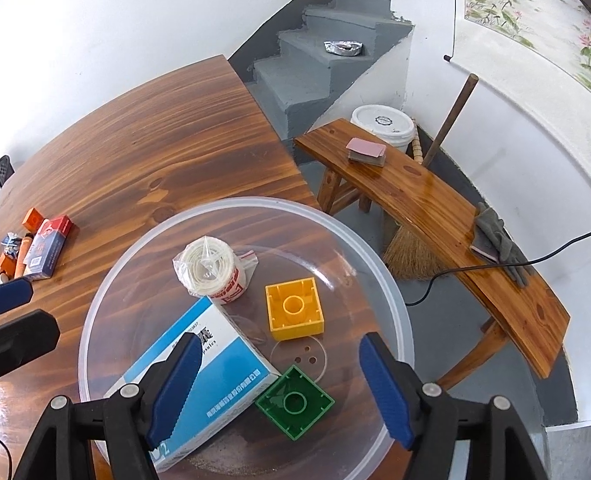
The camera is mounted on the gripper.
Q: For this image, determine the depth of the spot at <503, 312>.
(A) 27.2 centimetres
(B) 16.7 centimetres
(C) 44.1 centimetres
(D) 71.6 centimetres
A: C
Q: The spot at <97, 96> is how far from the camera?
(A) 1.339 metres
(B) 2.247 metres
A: A
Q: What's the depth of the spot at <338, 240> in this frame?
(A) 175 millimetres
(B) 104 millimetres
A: A
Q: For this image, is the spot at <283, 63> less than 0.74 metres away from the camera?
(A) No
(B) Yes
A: A
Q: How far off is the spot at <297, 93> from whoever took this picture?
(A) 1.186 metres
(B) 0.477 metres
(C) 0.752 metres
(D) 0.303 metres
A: A
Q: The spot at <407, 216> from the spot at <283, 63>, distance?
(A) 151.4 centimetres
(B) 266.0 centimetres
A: A
